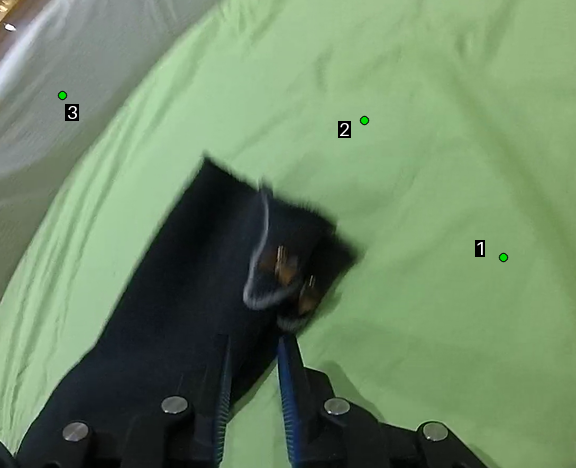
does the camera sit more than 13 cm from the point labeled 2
Yes

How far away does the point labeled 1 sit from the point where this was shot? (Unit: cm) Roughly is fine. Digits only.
14

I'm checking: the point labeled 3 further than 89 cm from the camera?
No

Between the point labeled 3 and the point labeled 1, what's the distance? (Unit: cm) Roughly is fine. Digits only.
72

